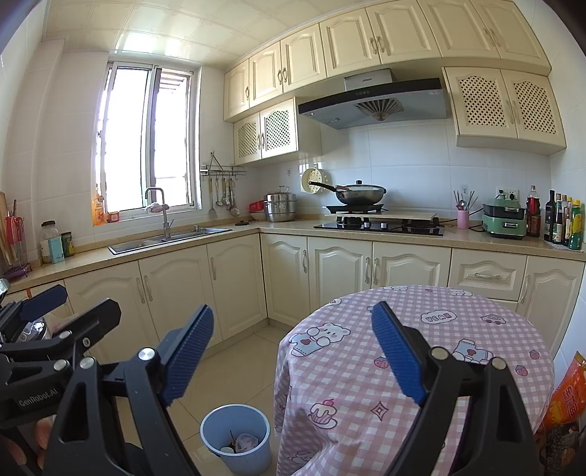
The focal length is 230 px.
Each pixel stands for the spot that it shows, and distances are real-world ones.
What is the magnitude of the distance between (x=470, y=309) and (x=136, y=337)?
1409 millimetres

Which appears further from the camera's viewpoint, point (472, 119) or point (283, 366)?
point (472, 119)

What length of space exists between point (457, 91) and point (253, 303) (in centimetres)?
192.2

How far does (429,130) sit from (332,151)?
79.8 centimetres

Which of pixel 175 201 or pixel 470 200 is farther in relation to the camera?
pixel 175 201

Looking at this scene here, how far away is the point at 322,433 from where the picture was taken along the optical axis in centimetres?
21.8

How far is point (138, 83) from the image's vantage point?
1326 mm

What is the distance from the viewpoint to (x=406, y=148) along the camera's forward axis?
1.41m

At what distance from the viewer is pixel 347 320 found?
0.49 m

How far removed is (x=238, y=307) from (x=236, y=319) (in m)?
0.09

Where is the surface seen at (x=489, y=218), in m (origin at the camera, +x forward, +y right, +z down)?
(0.867, 0.997, -0.110)

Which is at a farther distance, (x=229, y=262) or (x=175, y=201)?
(x=175, y=201)

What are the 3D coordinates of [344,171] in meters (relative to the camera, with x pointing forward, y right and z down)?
(1.748, 0.405, -0.521)

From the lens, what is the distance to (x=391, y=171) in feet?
4.98

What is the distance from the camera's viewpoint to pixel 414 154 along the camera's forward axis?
1.38 m

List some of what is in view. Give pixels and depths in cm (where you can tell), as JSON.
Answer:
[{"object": "light blue waste bin", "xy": [236, 438], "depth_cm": 66.8}, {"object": "orange bag", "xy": [567, 392]}, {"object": "round table", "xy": [452, 320], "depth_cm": 41.2}]

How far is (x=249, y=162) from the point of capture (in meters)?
1.97

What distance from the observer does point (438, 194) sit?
1.32 m
